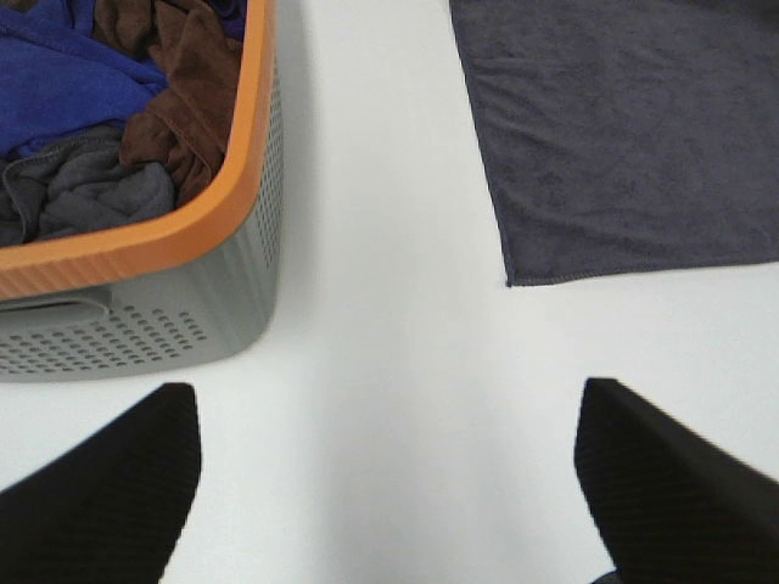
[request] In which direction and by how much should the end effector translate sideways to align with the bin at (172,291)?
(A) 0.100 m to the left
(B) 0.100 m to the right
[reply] (A) 0.100 m to the left
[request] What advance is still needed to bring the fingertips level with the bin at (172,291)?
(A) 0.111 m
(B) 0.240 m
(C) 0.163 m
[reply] (C) 0.163 m
